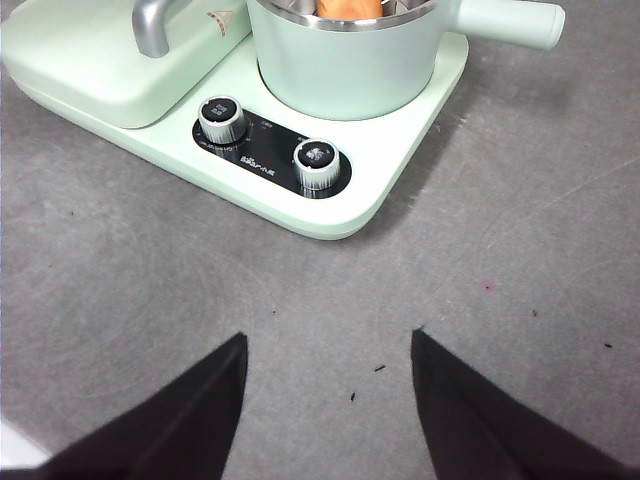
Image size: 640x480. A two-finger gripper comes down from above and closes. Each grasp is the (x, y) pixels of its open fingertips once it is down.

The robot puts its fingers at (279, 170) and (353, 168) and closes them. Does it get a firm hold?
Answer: Yes

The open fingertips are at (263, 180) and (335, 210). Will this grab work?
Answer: No

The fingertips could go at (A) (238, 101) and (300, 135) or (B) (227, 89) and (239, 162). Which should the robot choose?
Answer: B

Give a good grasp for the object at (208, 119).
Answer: [[192, 133], [253, 116]]

